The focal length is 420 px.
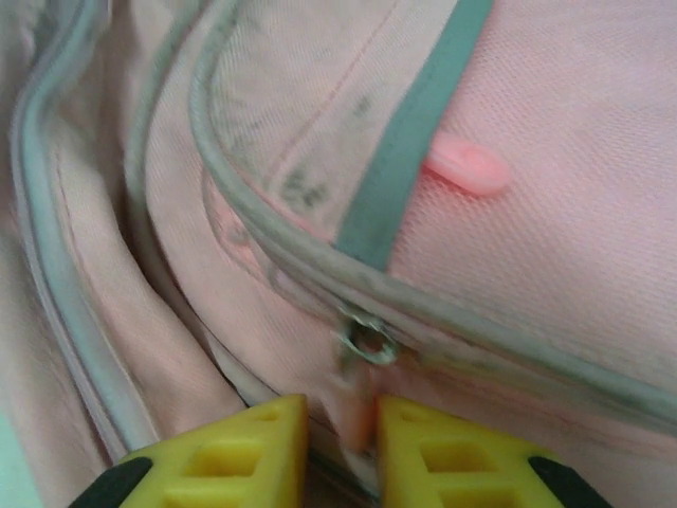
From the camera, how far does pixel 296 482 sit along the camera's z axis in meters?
0.07

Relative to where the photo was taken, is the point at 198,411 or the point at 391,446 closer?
the point at 391,446

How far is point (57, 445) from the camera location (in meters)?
0.09

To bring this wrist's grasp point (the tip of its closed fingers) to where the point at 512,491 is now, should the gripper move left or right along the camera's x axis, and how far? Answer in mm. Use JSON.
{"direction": "right", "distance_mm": 24}

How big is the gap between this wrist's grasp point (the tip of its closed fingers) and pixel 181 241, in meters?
0.06

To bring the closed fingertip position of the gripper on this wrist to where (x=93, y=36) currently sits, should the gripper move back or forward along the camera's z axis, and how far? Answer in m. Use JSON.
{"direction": "forward", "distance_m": 0.023}

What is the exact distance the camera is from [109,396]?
0.09 meters

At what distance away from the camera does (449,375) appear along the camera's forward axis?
0.09 m

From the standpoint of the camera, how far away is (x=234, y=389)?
97 mm

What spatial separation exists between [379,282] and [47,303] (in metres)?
0.08

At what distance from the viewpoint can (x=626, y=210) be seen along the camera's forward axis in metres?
0.09

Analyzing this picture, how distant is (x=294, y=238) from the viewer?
0.260 ft

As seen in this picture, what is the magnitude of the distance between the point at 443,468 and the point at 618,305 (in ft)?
0.15

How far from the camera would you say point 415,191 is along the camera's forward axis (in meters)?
0.09

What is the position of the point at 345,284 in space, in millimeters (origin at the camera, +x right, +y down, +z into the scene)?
(1, 5, 78)

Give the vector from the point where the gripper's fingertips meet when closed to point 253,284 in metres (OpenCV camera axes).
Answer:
(-0.020, -0.030, 0.001)

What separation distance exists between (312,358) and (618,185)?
7.7cm

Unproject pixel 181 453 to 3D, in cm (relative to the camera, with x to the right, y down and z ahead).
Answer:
(-2.5, 3.1, 6.6)

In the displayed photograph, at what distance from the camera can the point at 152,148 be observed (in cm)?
10.7

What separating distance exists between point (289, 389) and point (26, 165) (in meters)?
0.08

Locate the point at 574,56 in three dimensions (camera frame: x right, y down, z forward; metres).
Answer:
(0.061, -0.052, 0.106)

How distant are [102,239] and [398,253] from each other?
71 mm

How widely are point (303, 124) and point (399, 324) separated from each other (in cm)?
5.0

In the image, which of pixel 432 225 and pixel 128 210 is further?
pixel 128 210
